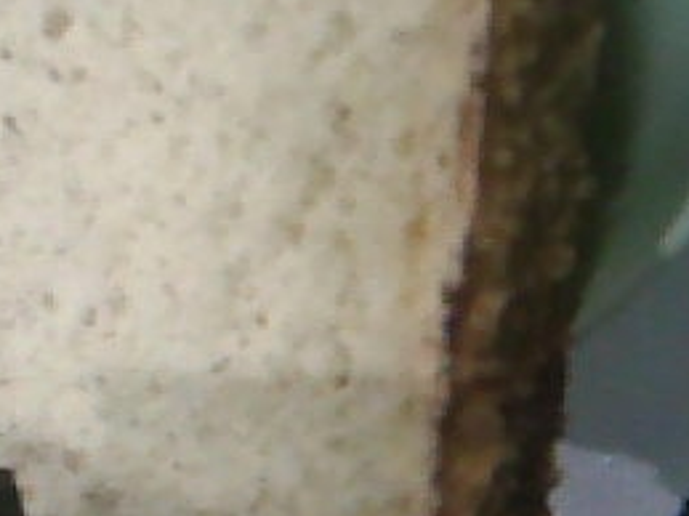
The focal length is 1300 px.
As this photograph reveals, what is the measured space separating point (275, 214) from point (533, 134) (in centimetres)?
2.3

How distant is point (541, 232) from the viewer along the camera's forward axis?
9.9cm

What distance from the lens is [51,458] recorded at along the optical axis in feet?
0.43

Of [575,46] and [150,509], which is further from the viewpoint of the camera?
[150,509]

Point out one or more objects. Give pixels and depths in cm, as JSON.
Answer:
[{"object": "slice", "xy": [94, 91], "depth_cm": 12.0}]

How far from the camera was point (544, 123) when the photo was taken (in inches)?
3.82

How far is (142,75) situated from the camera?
115 mm

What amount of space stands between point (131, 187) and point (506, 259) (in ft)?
0.13

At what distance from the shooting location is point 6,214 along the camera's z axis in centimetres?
13.1

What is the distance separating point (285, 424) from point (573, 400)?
4.0 cm

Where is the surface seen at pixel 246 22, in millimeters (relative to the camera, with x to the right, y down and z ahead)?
(-8, -19, 107)

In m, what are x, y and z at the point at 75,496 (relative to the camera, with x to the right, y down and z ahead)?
(-0.027, 0.024, 0.129)

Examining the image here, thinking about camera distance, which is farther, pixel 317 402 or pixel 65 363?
pixel 65 363

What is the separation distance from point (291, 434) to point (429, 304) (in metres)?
0.02

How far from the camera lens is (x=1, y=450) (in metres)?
0.14

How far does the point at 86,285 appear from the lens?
12.5 cm

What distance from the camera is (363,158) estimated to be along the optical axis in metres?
0.10

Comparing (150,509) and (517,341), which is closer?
(517,341)
